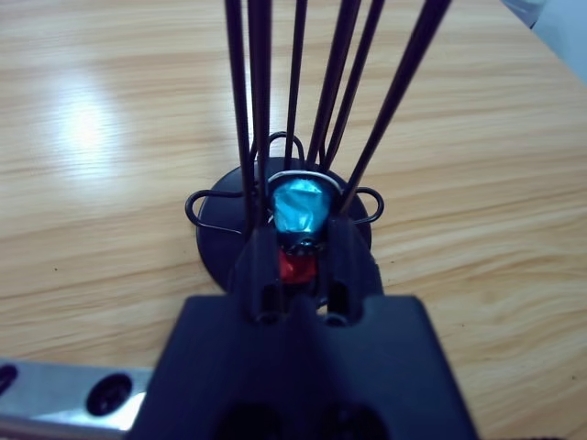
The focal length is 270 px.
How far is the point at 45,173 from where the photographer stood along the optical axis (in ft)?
0.575

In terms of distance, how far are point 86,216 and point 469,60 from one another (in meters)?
0.393

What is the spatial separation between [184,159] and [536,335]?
257mm

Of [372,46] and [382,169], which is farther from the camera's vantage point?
[372,46]

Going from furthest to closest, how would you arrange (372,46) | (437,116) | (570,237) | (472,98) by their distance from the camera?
(372,46)
(472,98)
(437,116)
(570,237)

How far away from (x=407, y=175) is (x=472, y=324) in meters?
0.112

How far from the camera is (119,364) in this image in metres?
0.132

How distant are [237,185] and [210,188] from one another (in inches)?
0.84

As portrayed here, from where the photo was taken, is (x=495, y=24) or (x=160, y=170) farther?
(x=495, y=24)

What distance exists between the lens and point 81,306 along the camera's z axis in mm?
142

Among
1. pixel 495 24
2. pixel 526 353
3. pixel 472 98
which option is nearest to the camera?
pixel 526 353

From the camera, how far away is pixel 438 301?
0.549 ft

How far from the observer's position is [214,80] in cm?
23.5

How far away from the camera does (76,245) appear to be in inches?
6.17

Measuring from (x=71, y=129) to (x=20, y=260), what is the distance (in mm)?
101

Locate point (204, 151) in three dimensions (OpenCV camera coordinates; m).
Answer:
(-0.070, -0.059, 0.198)

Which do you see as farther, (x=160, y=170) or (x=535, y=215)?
(x=535, y=215)

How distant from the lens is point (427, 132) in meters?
0.237

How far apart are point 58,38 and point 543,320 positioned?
1.476ft

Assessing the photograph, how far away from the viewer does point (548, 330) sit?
16.7 cm

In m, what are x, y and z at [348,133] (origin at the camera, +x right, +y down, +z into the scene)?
(0.040, -0.083, 0.227)

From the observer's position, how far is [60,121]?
0.643 ft

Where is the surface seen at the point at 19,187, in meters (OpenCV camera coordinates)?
(-0.180, -0.029, 0.169)
